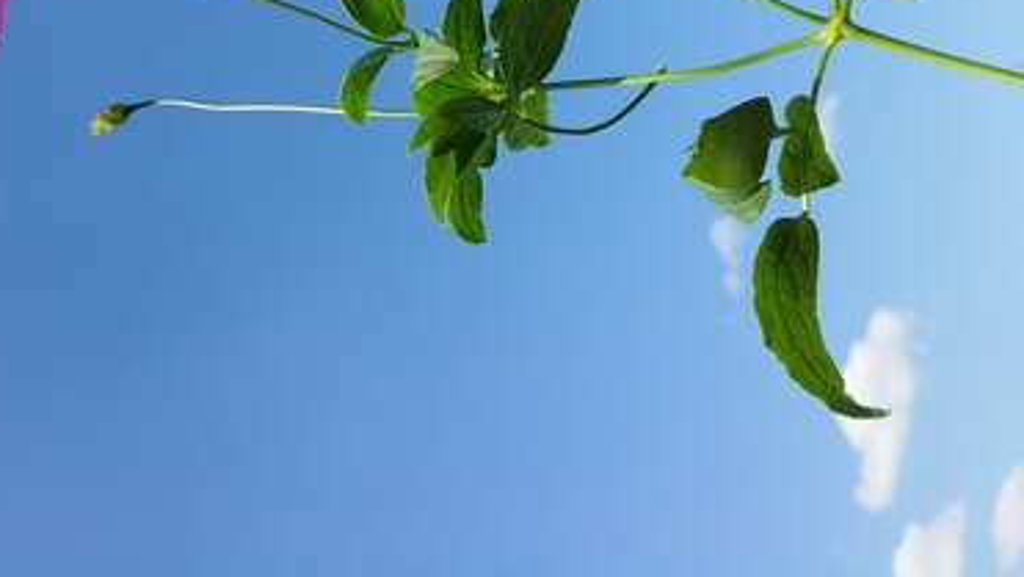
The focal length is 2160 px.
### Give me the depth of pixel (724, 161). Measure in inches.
Approximately 18.3 inches.

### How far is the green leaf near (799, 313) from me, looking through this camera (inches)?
Approximately 18.3 inches.

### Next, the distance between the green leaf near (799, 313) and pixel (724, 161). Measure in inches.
Approximately 1.4 inches.

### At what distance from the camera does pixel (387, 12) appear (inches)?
Approximately 21.0 inches.

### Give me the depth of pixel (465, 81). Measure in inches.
Approximately 20.2 inches.

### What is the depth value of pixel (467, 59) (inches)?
Approximately 20.2 inches.

